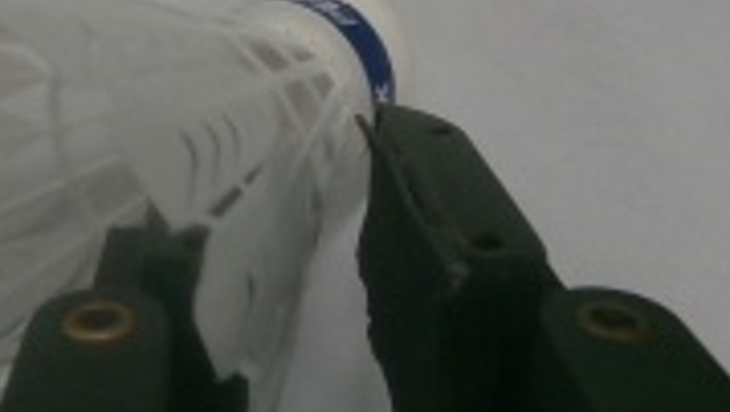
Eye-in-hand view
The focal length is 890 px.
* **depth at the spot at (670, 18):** 0.183 m.
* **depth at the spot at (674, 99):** 0.173 m.
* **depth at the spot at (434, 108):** 0.150 m.
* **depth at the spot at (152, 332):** 0.067 m.
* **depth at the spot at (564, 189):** 0.153 m.
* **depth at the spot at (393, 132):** 0.097 m.
